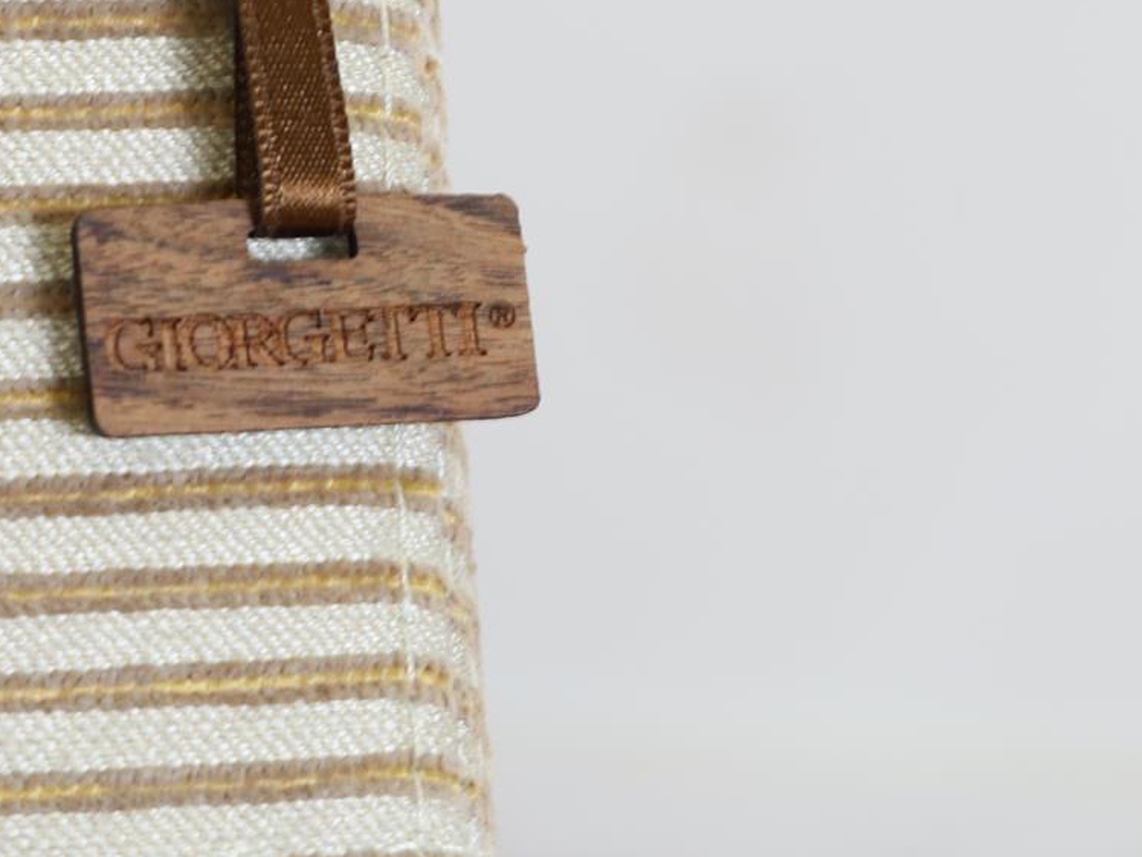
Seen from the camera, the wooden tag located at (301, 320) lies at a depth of 30 centimeters.
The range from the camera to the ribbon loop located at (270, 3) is 31 centimeters.
